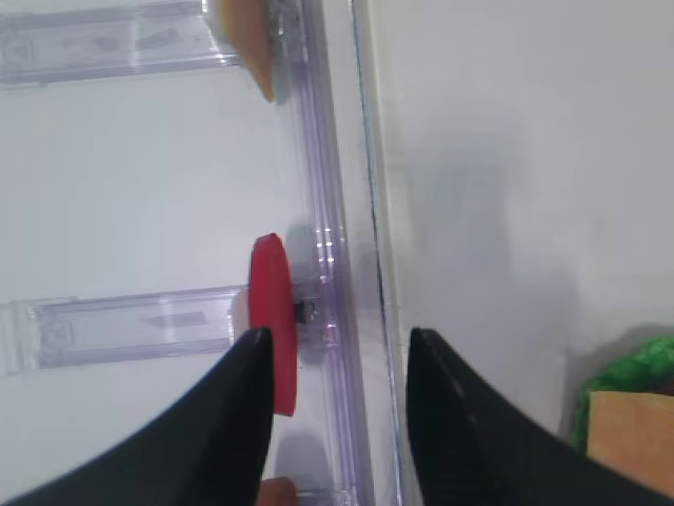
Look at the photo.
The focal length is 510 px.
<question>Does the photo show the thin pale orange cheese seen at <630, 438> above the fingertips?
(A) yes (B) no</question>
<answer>B</answer>
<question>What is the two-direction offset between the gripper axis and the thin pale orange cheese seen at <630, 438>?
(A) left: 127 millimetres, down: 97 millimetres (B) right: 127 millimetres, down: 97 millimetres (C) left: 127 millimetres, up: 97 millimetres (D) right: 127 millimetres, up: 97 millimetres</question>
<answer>B</answer>
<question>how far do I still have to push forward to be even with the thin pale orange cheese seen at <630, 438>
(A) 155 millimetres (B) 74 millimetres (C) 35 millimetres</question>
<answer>B</answer>
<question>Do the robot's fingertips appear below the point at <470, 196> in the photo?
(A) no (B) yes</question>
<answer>B</answer>
